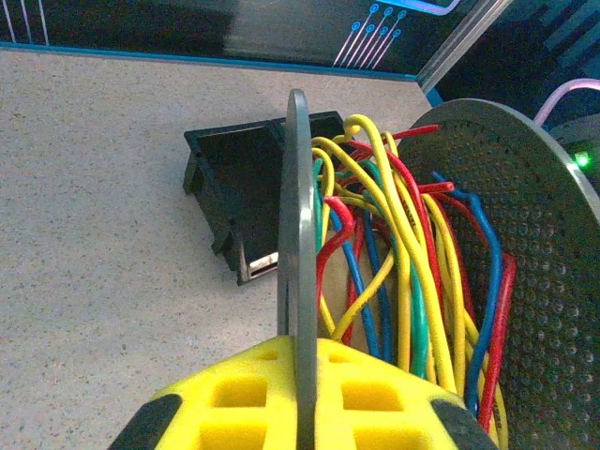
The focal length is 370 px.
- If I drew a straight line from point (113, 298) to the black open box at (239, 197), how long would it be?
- around 198 mm
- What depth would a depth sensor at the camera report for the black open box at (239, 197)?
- around 495 mm
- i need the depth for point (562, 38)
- around 666 mm
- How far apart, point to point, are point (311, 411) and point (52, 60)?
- around 590 mm
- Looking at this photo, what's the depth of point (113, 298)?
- around 378 mm
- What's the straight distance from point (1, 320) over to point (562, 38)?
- around 932 mm
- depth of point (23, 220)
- around 377 mm
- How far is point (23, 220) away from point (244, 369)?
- around 412 mm
